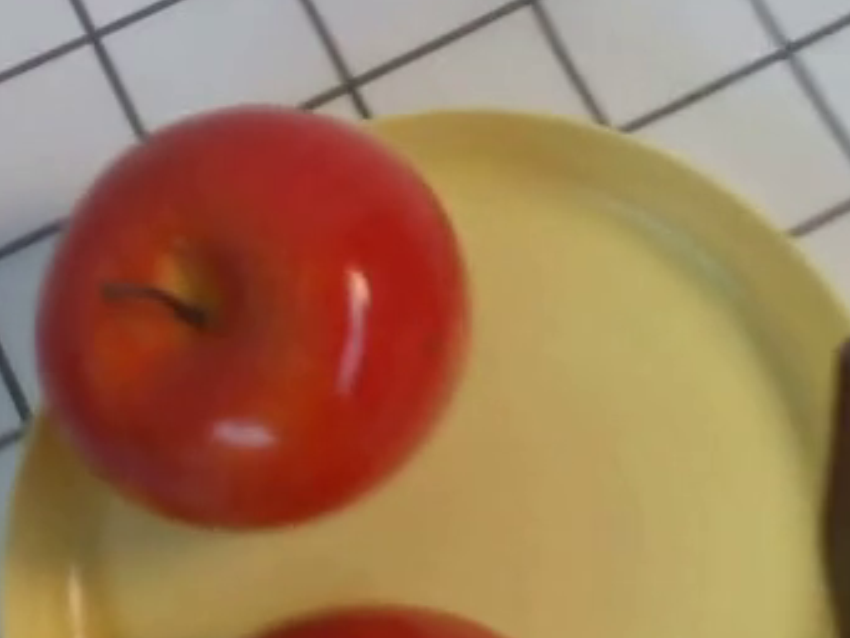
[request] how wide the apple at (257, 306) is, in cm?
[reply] about 7.8 cm
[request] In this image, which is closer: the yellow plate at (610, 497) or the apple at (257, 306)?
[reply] the apple
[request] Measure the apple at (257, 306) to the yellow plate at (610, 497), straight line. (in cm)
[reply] about 11.3 cm
